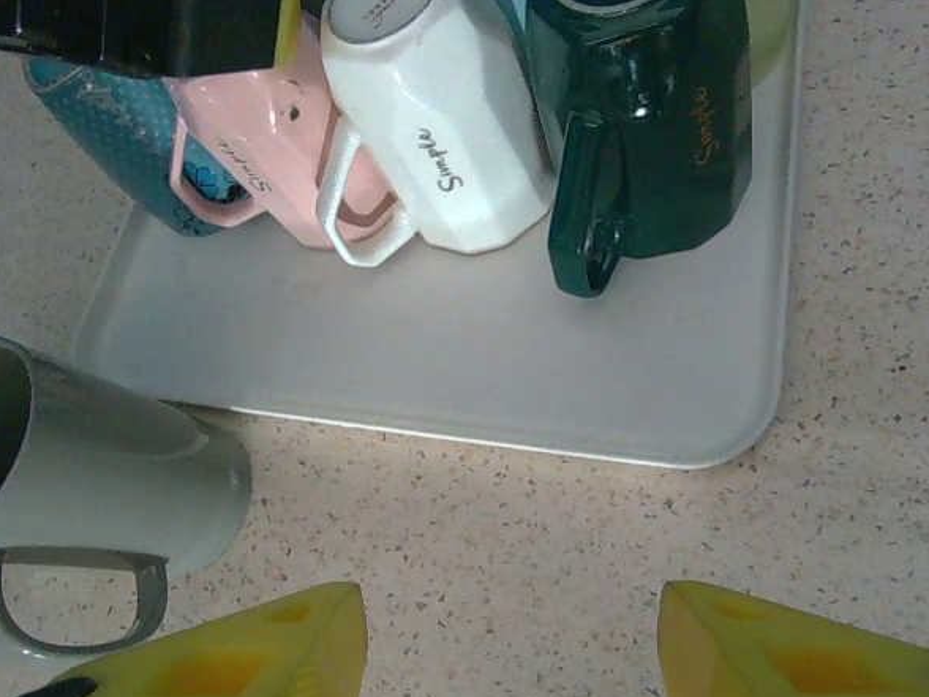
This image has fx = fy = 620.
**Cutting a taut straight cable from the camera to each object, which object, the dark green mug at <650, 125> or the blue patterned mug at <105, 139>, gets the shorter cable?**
The dark green mug

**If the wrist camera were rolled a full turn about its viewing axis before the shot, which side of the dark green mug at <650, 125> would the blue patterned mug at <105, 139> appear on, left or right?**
Left

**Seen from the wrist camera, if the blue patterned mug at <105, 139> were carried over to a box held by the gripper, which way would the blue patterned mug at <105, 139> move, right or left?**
Right

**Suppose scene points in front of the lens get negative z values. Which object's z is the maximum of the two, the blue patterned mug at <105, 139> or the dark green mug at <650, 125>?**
The dark green mug

